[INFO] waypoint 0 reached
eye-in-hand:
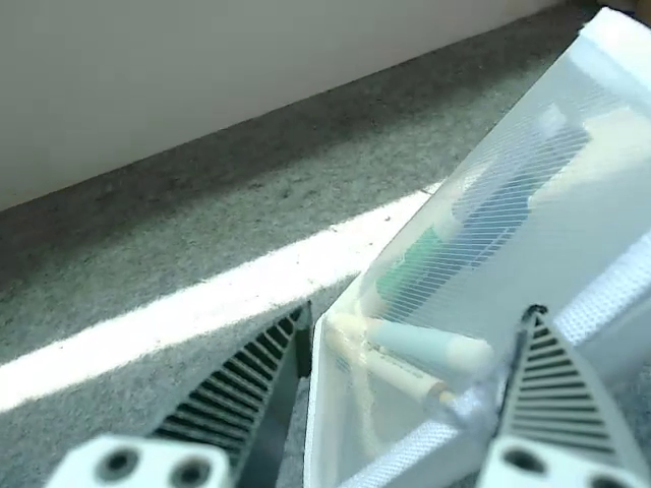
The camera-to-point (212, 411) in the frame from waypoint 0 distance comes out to 8.8 centimetres.
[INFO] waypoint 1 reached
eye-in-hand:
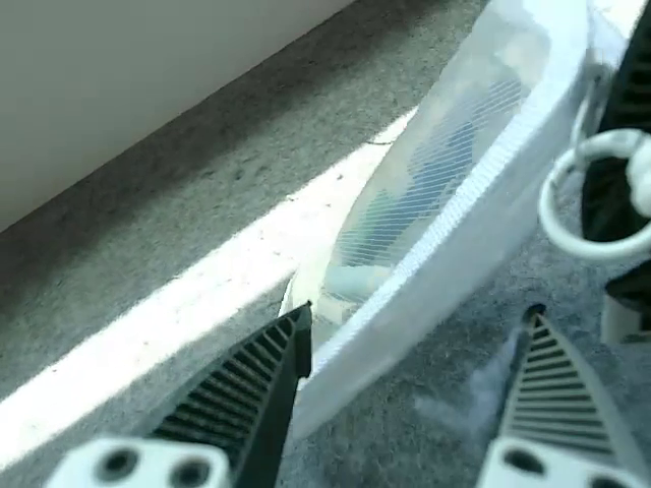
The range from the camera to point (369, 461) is 23.9 centimetres.
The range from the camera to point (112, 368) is 32.2 centimetres.
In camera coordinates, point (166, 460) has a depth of 7.1 centimetres.
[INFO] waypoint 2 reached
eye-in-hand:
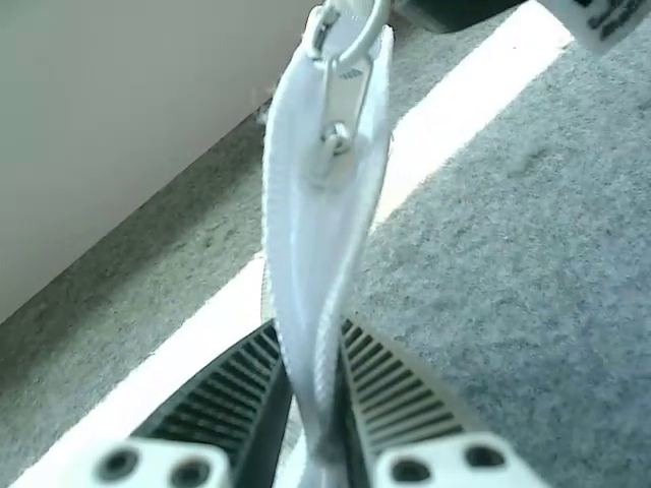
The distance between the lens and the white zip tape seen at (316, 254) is 11.4 centimetres.
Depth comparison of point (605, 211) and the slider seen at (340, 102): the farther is point (605, 211).
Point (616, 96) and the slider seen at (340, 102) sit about 28.6 centimetres from each other.
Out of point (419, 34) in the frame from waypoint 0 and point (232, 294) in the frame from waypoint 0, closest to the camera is point (232, 294) in the frame from waypoint 0.
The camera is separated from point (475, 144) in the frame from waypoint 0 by 39.2 centimetres.
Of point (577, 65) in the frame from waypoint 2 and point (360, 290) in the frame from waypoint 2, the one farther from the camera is point (577, 65) in the frame from waypoint 2.
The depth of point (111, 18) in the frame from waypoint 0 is 38.7 centimetres.
